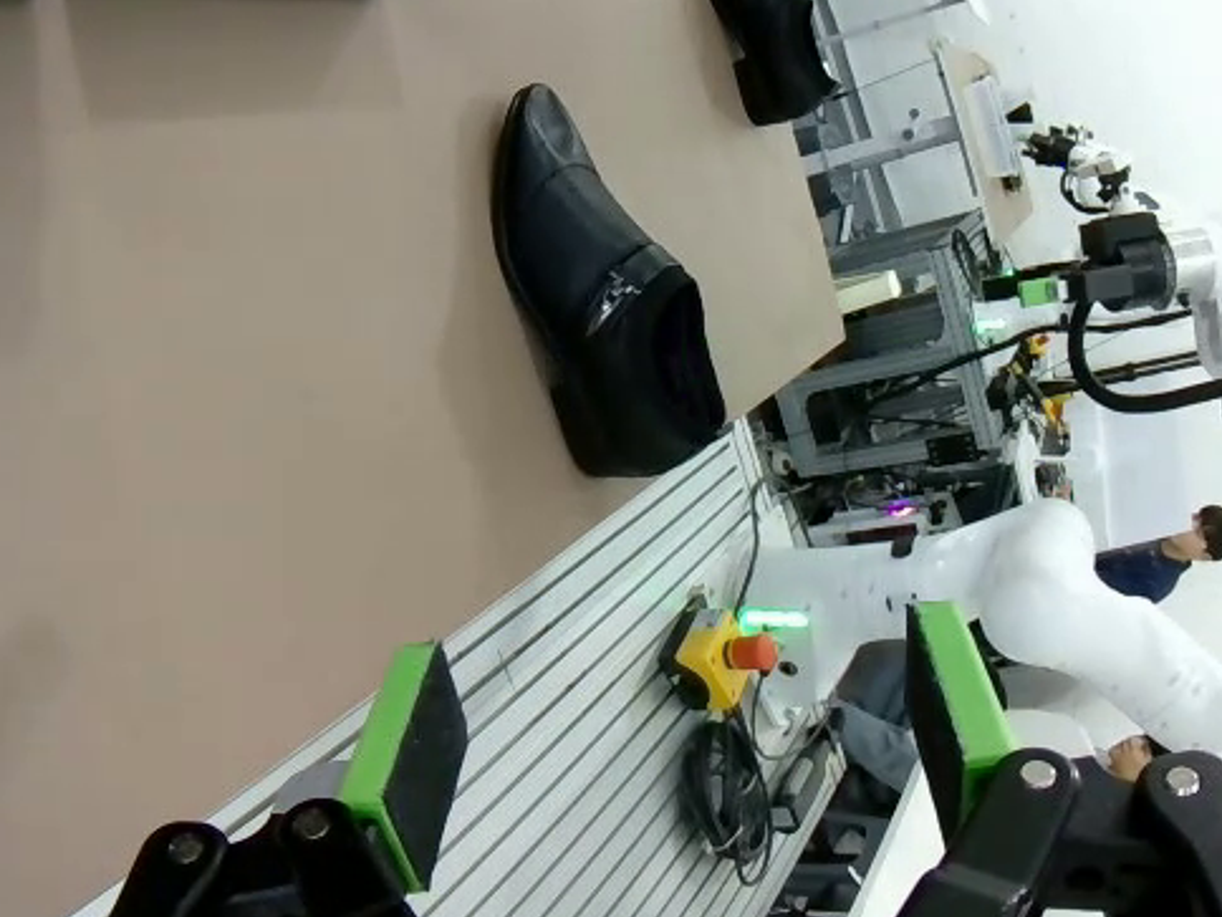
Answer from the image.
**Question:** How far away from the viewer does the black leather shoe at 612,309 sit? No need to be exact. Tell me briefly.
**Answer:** The distance from the camera to the black leather shoe at 612,309 is 0.56 meters.

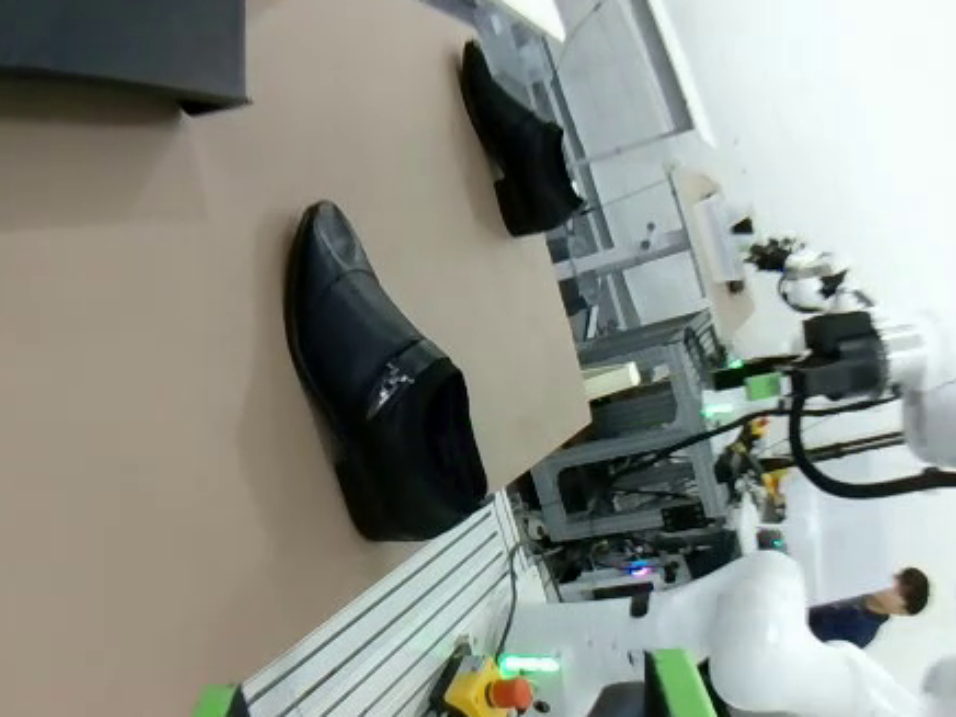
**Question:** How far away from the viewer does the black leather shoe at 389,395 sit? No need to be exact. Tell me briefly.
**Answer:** The distance from the camera to the black leather shoe at 389,395 is 0.56 meters.

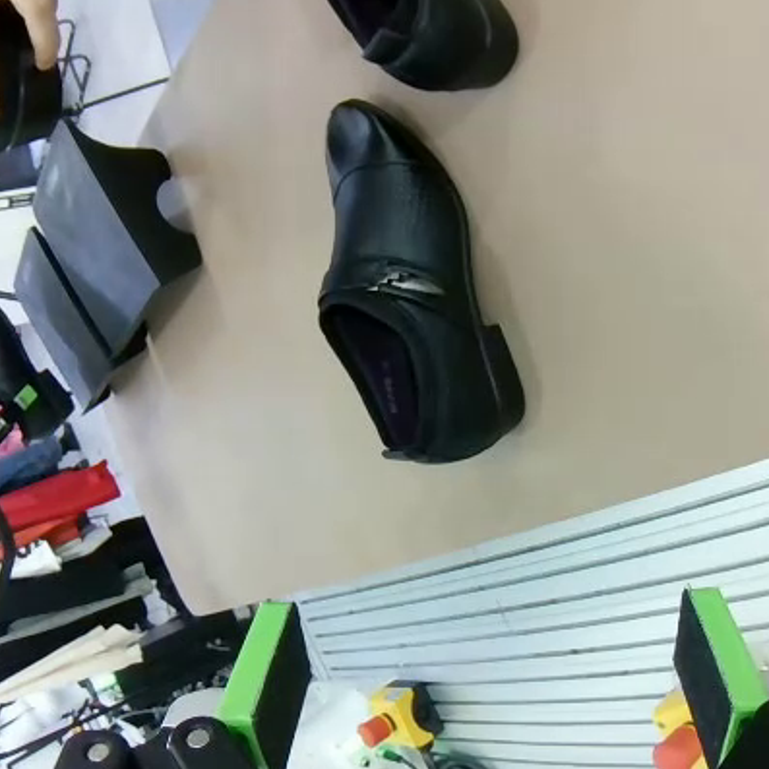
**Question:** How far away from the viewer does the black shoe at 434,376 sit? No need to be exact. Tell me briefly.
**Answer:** The distance from the camera to the black shoe at 434,376 is 0.43 meters.

